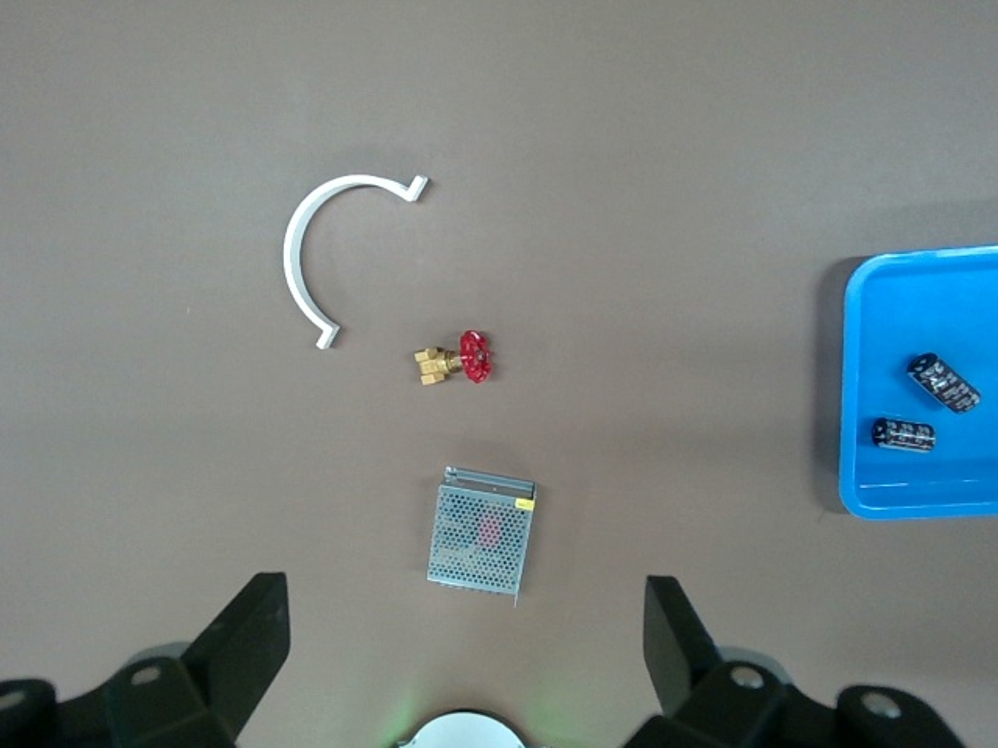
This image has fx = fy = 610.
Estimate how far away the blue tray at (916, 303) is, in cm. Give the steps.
Real size ≈ 25.9 cm
Edge pixels: (918, 253), (918, 516)
Size in the image = 516 − 253 = 263 px
Distance = focal length × real size / size in the image = 610 × 25.9 / 263 = 60.1 cm
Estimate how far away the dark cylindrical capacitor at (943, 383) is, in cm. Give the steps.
Real size ≈ 6.9 cm
Edge pixels: (916, 359), (970, 407)
Size in the image = √((970 − 916)² + (407 − 359)²) = 72 px
Distance = focal length × real size / size in the image = 610 × 6.9 / 72 = 58.5 cm
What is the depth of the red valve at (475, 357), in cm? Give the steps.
Real size ≈ 5.2 cm
Edge pixels: (473, 330), (478, 383)
Size in the image = √((478 − 473)² + (383 − 330)²) = 53 px
Distance = focal length × real size / size in the image = 610 × 5.2 / 53 = 59.8 cm
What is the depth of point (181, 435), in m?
0.665
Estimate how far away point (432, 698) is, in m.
0.711
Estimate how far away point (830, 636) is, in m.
0.662
